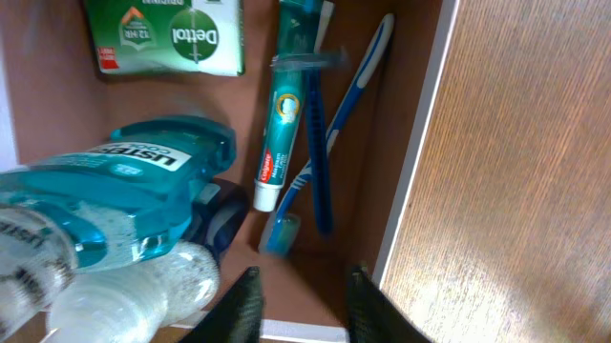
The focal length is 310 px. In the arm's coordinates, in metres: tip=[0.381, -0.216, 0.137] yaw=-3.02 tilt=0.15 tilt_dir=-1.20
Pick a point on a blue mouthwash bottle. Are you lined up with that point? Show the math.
Blue mouthwash bottle: at (96, 203)
Where the gripper would land: (312, 162)
Error right in the picture ≈ -0.068 m
Error up in the picture ≈ 0.020 m, after correcting for the viewing angle (in raw pixels, the point is below the landing spot)
Picture right, in the arm's axes = (cos(yaw), sin(yaw)) = (cos(-3.02), sin(-3.02)) = (-0.993, -0.121)
Picture up, in the arm's axes = (-sin(yaw), cos(yaw)) = (0.121, -0.993)
Move = error right · picture right + error up · picture up = -0.068 · (-0.993, -0.121) + 0.020 · (0.121, -0.993) = (0.070, -0.012) m
Target = tip + move = (0.381, -0.216) + (0.070, -0.012) = (0.451, -0.228) m
Distance to move = √(0.070² + (-0.012)²) = 0.071 m
Lined up (within 0.02 m)? 0.071 ≥ 0.02, so no
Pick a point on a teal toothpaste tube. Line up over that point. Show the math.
Teal toothpaste tube: at (293, 43)
Where the gripper would land: (312, 162)
Error right in the picture ≈ -0.012 m
Error up in the picture ≈ 0.079 m
Picture right, in the arm's axes = (cos(yaw), sin(yaw)) = (cos(-3.02), sin(-3.02)) = (-0.993, -0.121)
Picture up, in the arm's axes = (-sin(yaw), cos(yaw)) = (0.121, -0.993)
Move = error right · picture right + error up · picture up = -0.012 · (-0.993, -0.121) + 0.079 · (0.121, -0.993) = (0.021, -0.077) m
Target = tip + move = (0.381, -0.216) + (0.021, -0.077) = (0.402, -0.293) m
Distance to move = √(0.021² + (-0.077)²) = 0.080 m
Lined up to begin with (within 0.02 m)? 0.080 ≥ 0.02, so no
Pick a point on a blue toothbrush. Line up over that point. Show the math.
Blue toothbrush: at (283, 222)
Where the gripper would land: (312, 162)
Error right in the picture ≈ -0.022 m
Error up in the picture ≈ -0.047 m
Picture right, in the arm's axes = (cos(yaw), sin(yaw)) = (cos(-3.02), sin(-3.02)) = (-0.993, -0.121)
Picture up, in the arm's axes = (-sin(yaw), cos(yaw)) = (0.121, -0.993)
Move = error right · picture right + error up · picture up = -0.022 · (-0.993, -0.121) + (-0.047) · (0.121, -0.993) = (0.016, 0.049) m
Target = tip + move = (0.381, -0.216) + (0.016, 0.049) = (0.397, -0.167) m
Distance to move = √(0.016² + 0.049²) = 0.052 m
Lined up to begin with (within 0.02 m)? 0.052 ≥ 0.02, so no
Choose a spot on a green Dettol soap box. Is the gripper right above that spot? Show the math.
Green Dettol soap box: at (156, 34)
Where the gripper would land: (312, 162)
Error right in the picture ≈ -0.091 m
Error up in the picture ≈ 0.083 m
Picture right, in the arm's axes = (cos(yaw), sin(yaw)) = (cos(-3.02), sin(-3.02)) = (-0.993, -0.121)
Picture up, in the arm's axes = (-sin(yaw), cos(yaw)) = (0.121, -0.993)
Move = error right · picture right + error up · picture up = -0.091 · (-0.993, -0.121) + 0.083 · (0.121, -0.993) = (0.100, -0.071) m
Target = tip + move = (0.381, -0.216) + (0.100, -0.071) = (0.481, -0.287) m
Distance to move = √(0.100² + (-0.071)²) = 0.123 m
Lined up (within 0.02 m)? 0.123 ≥ 0.02, so no
